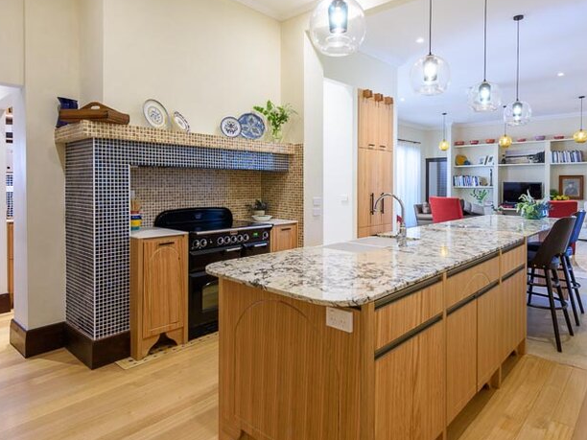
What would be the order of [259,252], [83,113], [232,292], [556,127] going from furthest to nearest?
[556,127] > [259,252] > [83,113] > [232,292]

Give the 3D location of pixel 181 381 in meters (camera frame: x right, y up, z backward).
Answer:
(-0.70, -1.02, -2.56)

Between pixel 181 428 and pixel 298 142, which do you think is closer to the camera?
pixel 181 428

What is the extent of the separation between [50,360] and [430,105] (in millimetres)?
7815

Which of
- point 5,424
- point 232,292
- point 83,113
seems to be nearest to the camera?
point 232,292

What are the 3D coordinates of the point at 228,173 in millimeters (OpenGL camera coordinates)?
(-632, 464, -3932)

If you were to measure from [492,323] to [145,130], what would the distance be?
262cm

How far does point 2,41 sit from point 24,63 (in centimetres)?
18

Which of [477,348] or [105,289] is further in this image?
[105,289]

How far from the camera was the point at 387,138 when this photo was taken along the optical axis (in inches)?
210

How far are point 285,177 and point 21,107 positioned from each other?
2254 millimetres

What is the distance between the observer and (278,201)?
4139 millimetres

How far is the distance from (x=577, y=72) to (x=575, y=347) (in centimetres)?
496

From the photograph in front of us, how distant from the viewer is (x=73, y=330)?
3.00m

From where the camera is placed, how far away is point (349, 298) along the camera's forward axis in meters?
1.23

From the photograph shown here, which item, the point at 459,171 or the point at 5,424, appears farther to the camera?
the point at 459,171

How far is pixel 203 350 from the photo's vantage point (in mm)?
3020

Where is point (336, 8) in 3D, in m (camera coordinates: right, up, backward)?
(0.23, 1.12, -2.08)

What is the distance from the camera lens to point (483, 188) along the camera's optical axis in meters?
10.2

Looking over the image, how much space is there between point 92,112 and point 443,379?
264 centimetres

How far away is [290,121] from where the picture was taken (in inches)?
160

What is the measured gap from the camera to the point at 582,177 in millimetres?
8946

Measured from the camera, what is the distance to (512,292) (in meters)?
2.56
